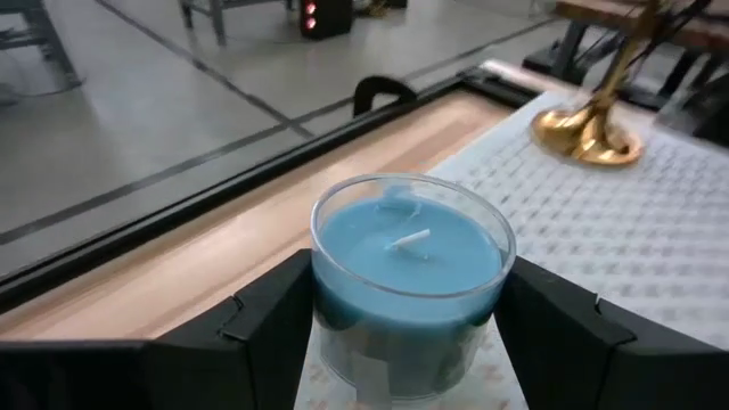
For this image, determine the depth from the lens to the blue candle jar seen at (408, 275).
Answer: 9 cm
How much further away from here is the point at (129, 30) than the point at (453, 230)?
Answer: 311 cm
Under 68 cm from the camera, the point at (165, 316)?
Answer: yes
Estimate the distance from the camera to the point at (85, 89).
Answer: 237 cm
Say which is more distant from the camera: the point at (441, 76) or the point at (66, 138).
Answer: the point at (441, 76)
